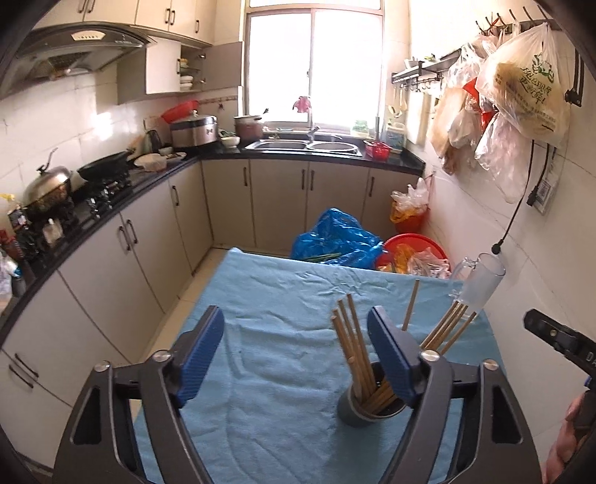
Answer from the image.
In this photo, of the point at x=409, y=210 and the point at x=459, y=291, the more distant one is the point at x=409, y=210.
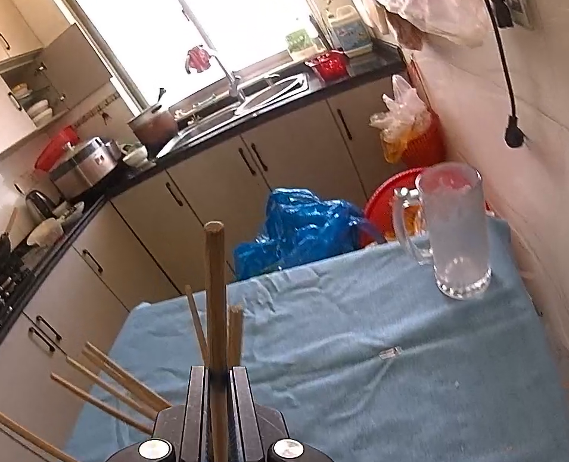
In this photo, of the point at x=105, y=299 and the point at x=304, y=439, the more distant one is the point at x=105, y=299.
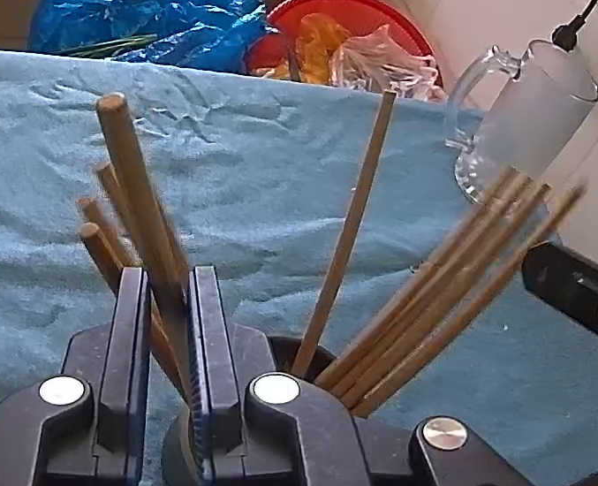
In this photo, of the point at x=214, y=242 and the point at x=200, y=375, the more distant one is the point at x=214, y=242.
